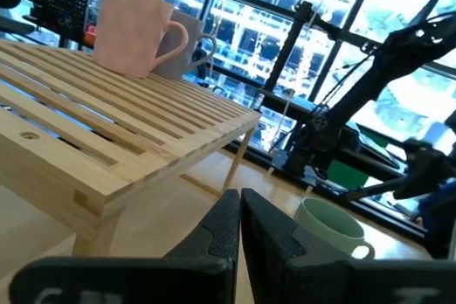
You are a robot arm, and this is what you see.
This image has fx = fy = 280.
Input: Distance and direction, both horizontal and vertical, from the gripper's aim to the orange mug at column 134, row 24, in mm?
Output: left by 100 millimetres, up by 80 millimetres
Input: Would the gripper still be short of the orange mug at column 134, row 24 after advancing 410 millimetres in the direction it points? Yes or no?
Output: no
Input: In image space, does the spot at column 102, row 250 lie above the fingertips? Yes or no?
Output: no
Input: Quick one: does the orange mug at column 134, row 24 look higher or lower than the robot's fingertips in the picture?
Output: higher
